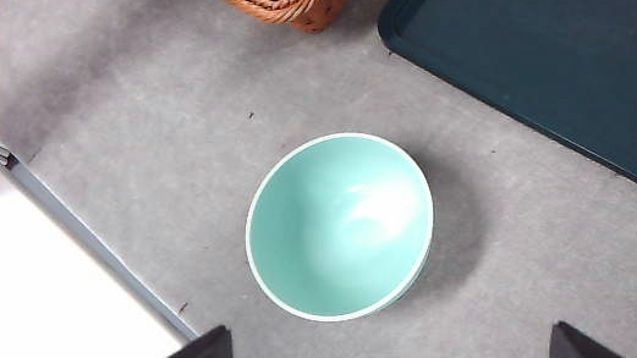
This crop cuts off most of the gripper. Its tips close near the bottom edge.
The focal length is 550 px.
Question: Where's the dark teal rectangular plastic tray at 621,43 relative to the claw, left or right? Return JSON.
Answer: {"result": "right"}

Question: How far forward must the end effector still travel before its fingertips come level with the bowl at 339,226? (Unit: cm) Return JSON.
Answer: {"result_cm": 25.4}

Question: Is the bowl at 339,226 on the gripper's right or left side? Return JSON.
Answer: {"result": "left"}

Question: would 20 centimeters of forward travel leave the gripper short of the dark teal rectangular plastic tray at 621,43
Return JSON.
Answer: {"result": true}

